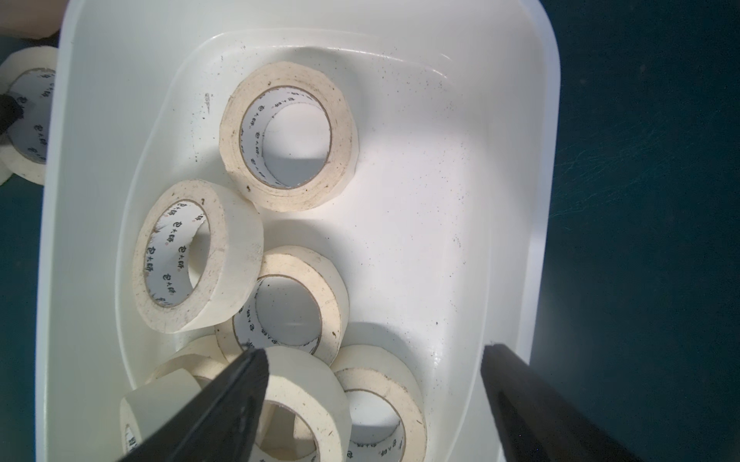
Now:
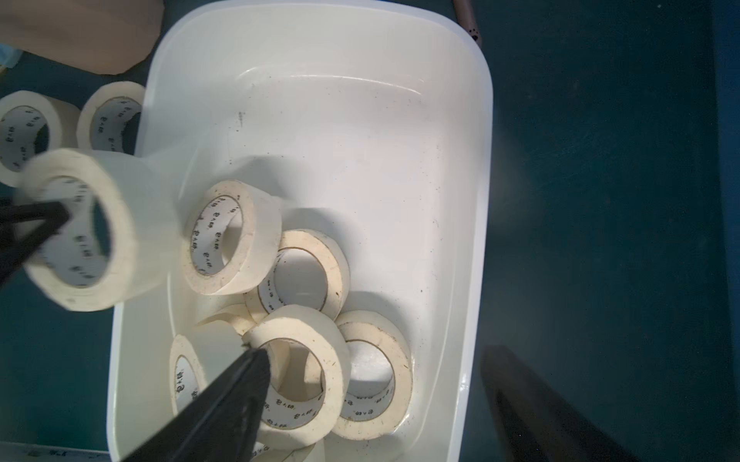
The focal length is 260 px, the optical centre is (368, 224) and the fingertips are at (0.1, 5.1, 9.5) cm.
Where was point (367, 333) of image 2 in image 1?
[371, 382]
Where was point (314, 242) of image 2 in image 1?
[304, 269]
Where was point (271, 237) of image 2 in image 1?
[250, 251]
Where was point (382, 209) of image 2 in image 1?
[389, 222]
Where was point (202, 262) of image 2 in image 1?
[162, 288]
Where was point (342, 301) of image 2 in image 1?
[339, 342]
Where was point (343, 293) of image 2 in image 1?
[342, 331]
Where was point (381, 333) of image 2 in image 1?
[389, 383]
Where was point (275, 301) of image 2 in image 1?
[257, 334]
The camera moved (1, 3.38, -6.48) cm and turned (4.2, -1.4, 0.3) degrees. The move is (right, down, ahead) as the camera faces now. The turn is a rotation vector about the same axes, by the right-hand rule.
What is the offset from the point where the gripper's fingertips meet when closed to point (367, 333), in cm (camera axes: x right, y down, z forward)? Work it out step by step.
Match in image 1: (371, 382)
Lens distortion: small
With the camera's turn undone = (371, 382) rotated by (-4.2, 1.4, -0.3) degrees = (379, 409)
Shift in y = 409 - 333 = 76 px
Pixels from centre = 409 - 224 = 185 px
Depth = (focal length * move down - pixels from centre * move ahead) / shift = (260 * 3.38 - 185 * (-6.48)) / 76 = (878.8 - (-1198.8)) / 76 = 2077.6 / 76 = 27.3 cm
Right of the camera ~ -0.1 cm
Down from the camera ~ 10.8 cm
From the fingertips = (right, down, depth) - fingertips = (-0.1, 10.8, 27.3) - (0.1, 5.1, 9.5) = (-0.2, 5.7, 17.8) cm
Between the fingers? no
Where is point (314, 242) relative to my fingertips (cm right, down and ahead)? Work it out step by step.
Match in image 1: (304, 269)
Lens distortion: small
With the camera's turn undone = (304, 269) rotated by (-4.2, 1.4, -0.3) degrees = (310, 289)
Shift in y = 289 - 242 = 47 px
Pixels from centre = 289 - 224 = 65 px
Depth = (focal length * move down - pixels from centre * move ahead) / shift = (260 * 3.38 - 65 * (-6.48)) / 47 = (878.8 - (-421.2)) / 47 = 1300 / 47 = 27.7 cm
Right of the camera = (x - centre x) * depth / focal length = (314 - 368) * 27.7 / 260 = -5.8 cm
Down from the camera = (y - centre y) * depth / focal length = (242 - 224) * 27.7 / 260 = 1.9 cm
From the fingertips = (right, down, depth) - fingertips = (-5.8, 1.9, 27.7) - (0.1, 5.1, 9.5) = (-5.9, -3.2, 18.2) cm
Between the fingers? no
